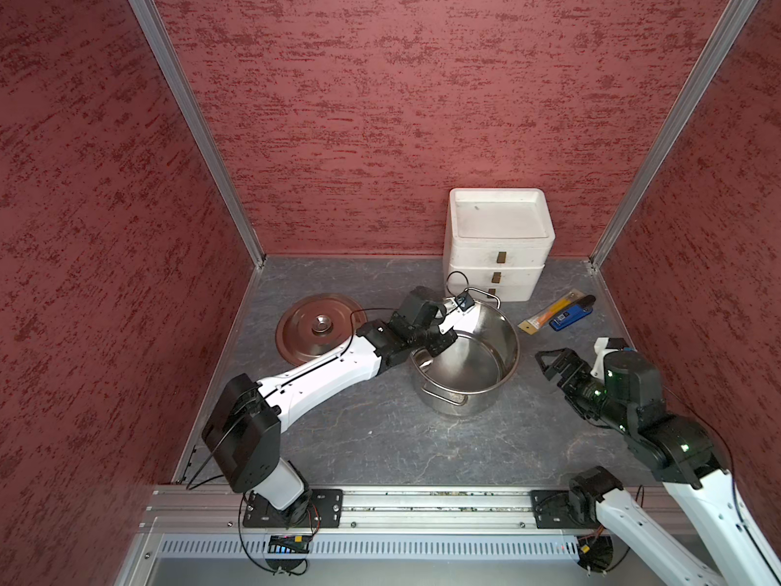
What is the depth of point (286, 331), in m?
1.032
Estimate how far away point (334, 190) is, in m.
1.062
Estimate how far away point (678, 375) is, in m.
0.899
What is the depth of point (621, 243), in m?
1.147
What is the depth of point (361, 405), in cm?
90.1
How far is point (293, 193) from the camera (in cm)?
107.6
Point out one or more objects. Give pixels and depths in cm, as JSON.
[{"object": "blue stapler", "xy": [584, 306], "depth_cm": 106.2}]
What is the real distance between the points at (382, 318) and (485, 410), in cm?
39.4
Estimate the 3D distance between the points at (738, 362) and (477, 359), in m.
0.558
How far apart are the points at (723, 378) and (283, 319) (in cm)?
110.6
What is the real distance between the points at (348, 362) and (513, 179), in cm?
76.7
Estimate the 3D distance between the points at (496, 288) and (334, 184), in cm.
57.4
